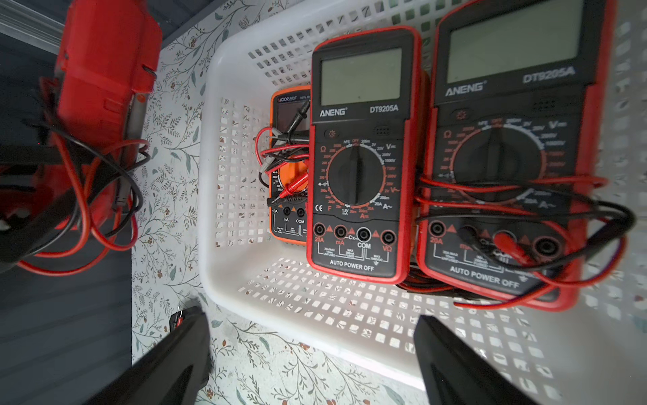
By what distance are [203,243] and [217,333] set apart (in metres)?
0.217

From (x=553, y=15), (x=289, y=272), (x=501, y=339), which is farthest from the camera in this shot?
(x=289, y=272)

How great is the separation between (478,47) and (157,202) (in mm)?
578

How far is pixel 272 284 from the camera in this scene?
0.244 meters

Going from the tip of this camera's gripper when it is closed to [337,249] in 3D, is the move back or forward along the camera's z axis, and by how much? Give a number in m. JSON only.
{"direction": "forward", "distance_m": 0.106}

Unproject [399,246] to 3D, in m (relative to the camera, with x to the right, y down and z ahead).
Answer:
(0.067, 0.035, 0.176)

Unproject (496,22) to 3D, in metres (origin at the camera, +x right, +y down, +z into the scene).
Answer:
(0.119, -0.106, 0.147)

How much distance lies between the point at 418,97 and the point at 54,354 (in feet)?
2.463

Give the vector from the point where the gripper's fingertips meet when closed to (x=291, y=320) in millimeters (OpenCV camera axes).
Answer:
(-19, 48, 102)

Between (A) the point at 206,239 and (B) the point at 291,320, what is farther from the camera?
(A) the point at 206,239

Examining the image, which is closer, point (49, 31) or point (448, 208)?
point (448, 208)

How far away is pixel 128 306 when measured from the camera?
55.6 cm

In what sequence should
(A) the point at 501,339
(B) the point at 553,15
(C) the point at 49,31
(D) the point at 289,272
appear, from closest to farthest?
1. (B) the point at 553,15
2. (A) the point at 501,339
3. (D) the point at 289,272
4. (C) the point at 49,31

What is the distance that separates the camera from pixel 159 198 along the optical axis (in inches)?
19.46

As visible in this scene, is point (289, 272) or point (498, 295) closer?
point (498, 295)

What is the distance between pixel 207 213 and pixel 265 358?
228 millimetres

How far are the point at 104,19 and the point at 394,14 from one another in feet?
0.703

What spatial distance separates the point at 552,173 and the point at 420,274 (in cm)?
11.8

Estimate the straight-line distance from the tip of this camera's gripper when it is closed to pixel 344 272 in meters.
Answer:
0.105

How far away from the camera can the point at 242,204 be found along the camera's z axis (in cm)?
31.0

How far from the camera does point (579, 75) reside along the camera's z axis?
125 millimetres

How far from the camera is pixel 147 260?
1.678 ft

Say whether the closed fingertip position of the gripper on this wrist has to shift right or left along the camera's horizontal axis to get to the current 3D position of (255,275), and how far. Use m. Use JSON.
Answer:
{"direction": "left", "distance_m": 0.068}

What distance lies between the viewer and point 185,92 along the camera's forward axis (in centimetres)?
46.2

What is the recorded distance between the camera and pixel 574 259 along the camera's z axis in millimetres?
125

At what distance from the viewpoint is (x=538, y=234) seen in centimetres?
13.6

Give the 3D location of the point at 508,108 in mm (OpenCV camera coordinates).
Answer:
(125, -53, 144)
